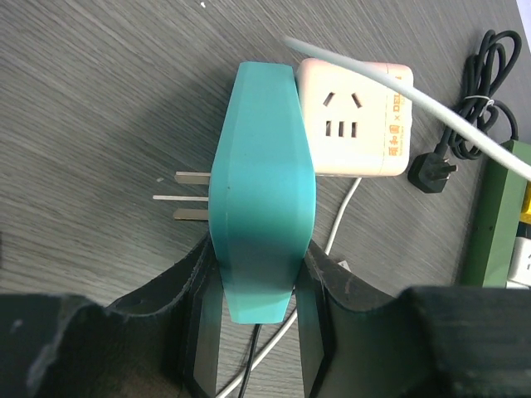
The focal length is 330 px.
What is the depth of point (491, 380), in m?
0.029
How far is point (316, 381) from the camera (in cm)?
8.6
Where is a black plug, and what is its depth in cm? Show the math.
Position in the image: (432, 170)
Endpoints: (413, 160), (446, 183)
Size in the image = sqrt((446 - 413)^2 + (183 - 160)^2) = 40 px
Physical size ≈ 3.9 cm
Distance from the camera = focal length * physical size / size in the image = 330 * 3.9 / 40 = 32.2 cm
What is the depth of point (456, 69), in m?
0.379
